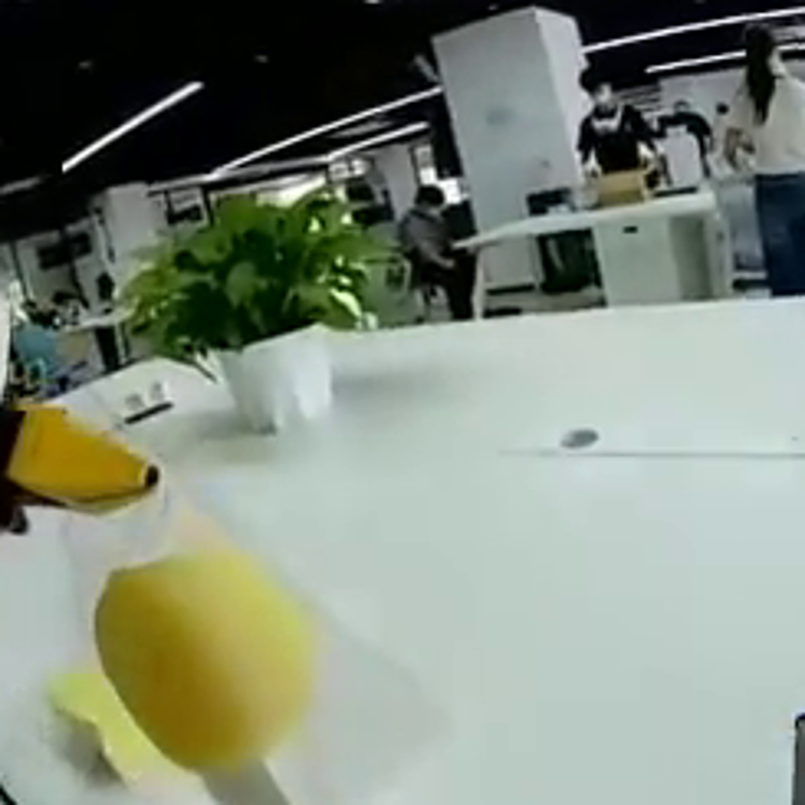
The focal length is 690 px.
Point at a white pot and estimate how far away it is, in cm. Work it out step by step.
Location: (280, 379)
Edges: (230, 397), (328, 369)
Span in the image = √((328 − 230)² + (397 − 369)²) = 102 px
Real span ≈ 14.1 cm
Depth = focal length × real span ÷ span in the image = 690 × 14.1 ÷ 102 = 95.4 cm
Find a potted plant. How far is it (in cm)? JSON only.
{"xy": [234, 297], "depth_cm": 81.9}
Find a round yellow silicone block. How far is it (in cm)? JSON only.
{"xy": [205, 642], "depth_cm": 19.0}
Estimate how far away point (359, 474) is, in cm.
71.9
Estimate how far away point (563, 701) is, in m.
0.332
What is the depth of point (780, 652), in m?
0.311
